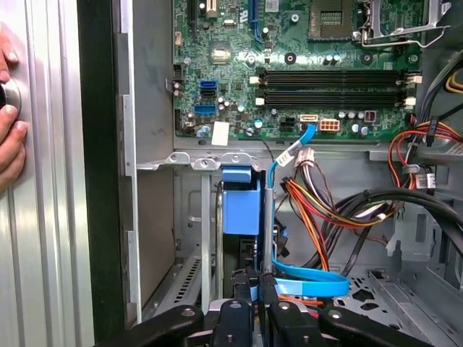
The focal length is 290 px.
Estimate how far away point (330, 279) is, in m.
0.184
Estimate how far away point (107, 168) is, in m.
0.157
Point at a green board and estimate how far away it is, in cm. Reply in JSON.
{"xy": [288, 36], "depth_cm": 29.0}
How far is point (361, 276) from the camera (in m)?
0.321
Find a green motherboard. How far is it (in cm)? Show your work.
Position in the image: (239, 48)
Opposite edges: (174, 69), (418, 70)
Size in pixels = sqrt((418 - 174)^2 + (70 - 69)^2) = 244 px
Real size ≈ 24.0 cm
Depth = focal length * real size / size in pixels = 290 * 24.0 / 244 = 28.5 cm
